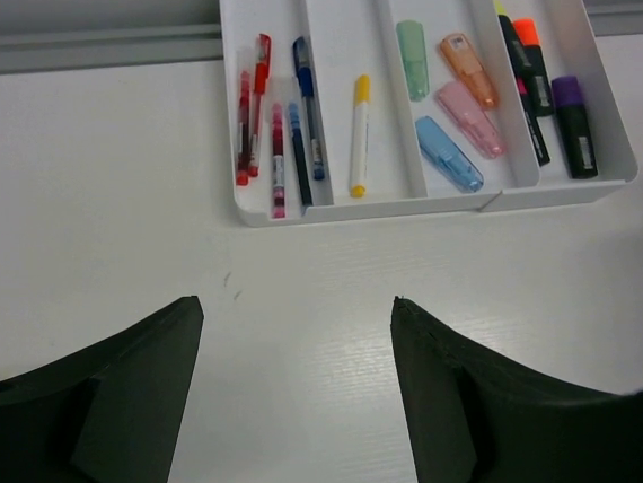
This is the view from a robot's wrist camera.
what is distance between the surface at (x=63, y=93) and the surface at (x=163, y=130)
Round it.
10 cm.
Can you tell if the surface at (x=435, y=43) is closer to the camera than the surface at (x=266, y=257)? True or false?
False.
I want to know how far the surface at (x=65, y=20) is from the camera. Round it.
44 cm.
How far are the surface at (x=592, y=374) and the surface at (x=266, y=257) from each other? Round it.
30 cm.
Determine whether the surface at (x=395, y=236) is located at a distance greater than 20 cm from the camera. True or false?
True.
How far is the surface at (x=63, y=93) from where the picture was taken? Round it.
40 cm.
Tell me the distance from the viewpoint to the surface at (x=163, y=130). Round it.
40 cm.
